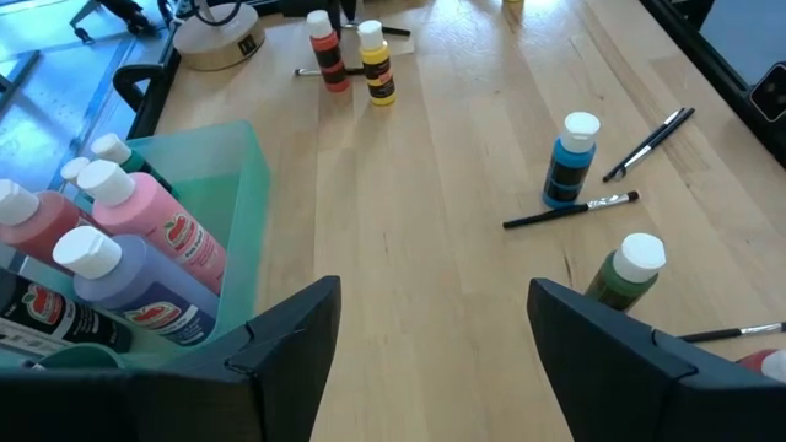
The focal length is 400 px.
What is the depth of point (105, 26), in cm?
260.5
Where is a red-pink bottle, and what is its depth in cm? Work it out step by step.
Location: (39, 215)
Endpoints: (25, 253), (56, 192)
Size in pixels = √((56 − 25)² + (253 − 192)²) = 68 px
True size ≈ 5.0 cm
Distance from the camera = focal length × true size / size in pixels = 400 × 5.0 / 68 = 29.4 cm
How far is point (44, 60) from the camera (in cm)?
246.4
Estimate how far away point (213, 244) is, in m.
0.36
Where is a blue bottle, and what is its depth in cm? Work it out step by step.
Location: (571, 157)
Endpoints: (553, 154), (588, 166)
Size in pixels = √((588 − 553)² + (166 − 154)²) = 37 px
True size ≈ 3.1 cm
Distance from the camera = focal length × true size / size in pixels = 400 × 3.1 / 37 = 33.5 cm
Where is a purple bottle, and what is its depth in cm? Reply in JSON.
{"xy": [129, 280], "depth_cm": 25.4}
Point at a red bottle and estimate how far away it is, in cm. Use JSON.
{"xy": [323, 34], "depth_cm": 48.2}
